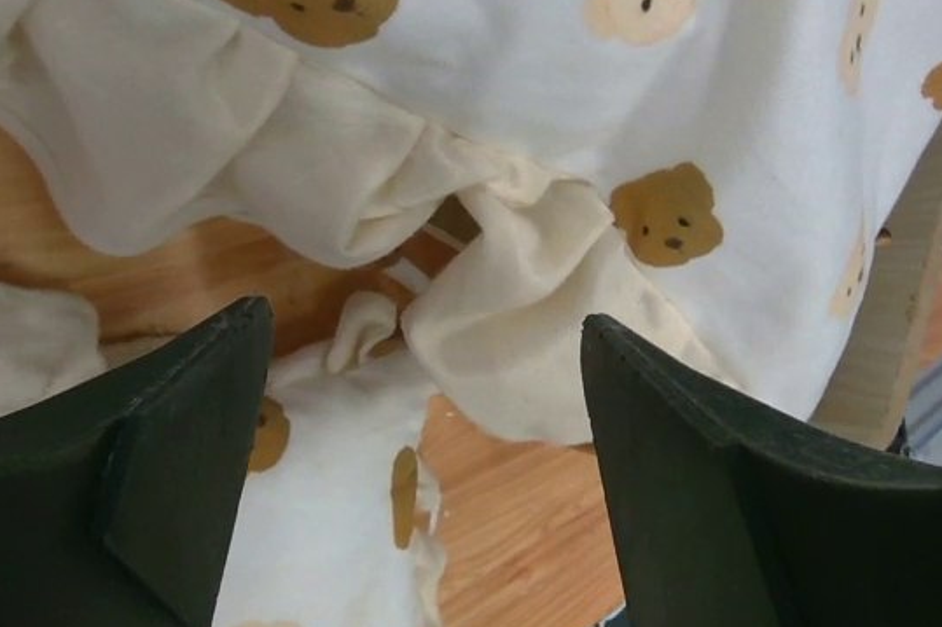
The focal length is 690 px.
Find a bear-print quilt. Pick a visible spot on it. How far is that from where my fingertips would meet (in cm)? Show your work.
Where the fingertips would meet: at (423, 320), depth ≈ 14.9 cm
Bear-print quilt: at (670, 37), depth ≈ 16.6 cm
Forward = object depth − fingertip depth = 16.6 − 14.9 = 1.7 cm
Right of the fingertips ≈ 6.0 cm
Down from the fingertips ≈ -6.7 cm
Straight-line distance = √(forward² + right² + down²) = √(1.7² + 6.0² + (-6.7)²) = 9.2 cm
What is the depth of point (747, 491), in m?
0.07
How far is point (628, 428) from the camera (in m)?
0.11
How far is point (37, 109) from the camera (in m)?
0.18
